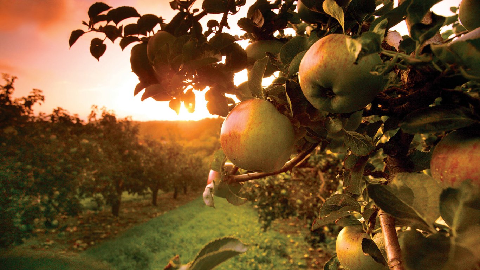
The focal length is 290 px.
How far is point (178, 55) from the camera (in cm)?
42.3
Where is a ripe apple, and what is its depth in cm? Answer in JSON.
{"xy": [338, 76], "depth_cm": 28.8}
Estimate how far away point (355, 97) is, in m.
0.297
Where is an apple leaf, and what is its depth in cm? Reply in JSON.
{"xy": [409, 199], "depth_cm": 23.6}
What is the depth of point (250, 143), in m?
0.342
